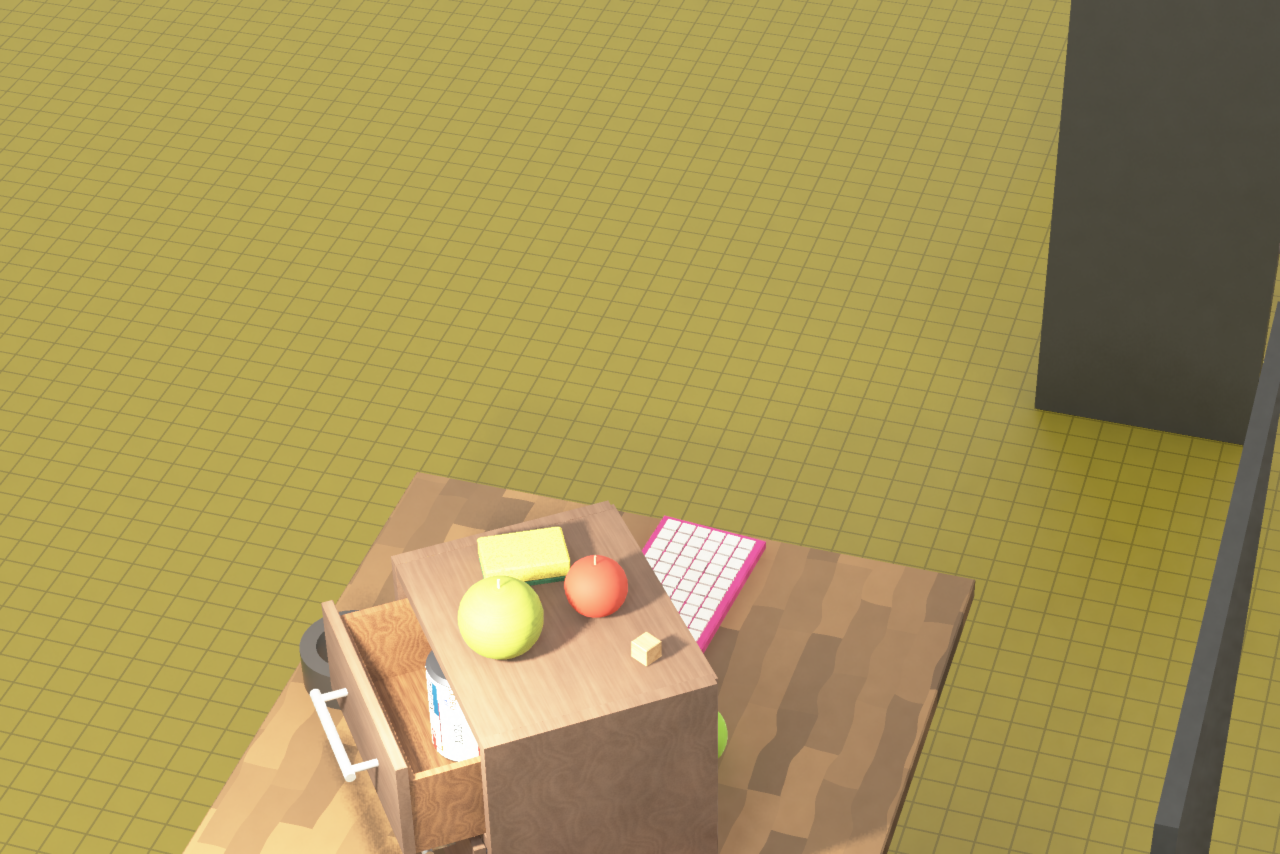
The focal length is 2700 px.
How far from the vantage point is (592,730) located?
2.57 m

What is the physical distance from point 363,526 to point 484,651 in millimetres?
1660

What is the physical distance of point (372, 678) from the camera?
279.6 cm

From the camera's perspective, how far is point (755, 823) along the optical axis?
2843 mm

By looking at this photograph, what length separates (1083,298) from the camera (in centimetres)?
427.5

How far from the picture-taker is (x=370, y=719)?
8.539ft

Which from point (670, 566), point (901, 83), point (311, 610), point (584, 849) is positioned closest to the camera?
point (584, 849)

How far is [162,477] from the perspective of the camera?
433.6cm

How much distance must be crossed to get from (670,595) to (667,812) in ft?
1.55

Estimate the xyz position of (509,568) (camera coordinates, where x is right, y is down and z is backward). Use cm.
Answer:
(-13.0, 14.1, -269.4)

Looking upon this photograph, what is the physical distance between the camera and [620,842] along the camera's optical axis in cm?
267.5

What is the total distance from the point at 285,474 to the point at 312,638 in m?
1.35

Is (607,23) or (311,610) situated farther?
(607,23)

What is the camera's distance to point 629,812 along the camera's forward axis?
104.52 inches

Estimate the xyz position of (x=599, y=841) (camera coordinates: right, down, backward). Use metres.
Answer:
(-0.040, 0.409, -2.663)

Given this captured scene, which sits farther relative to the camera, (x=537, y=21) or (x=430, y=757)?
(x=537, y=21)

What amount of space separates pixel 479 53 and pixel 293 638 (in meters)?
1.74
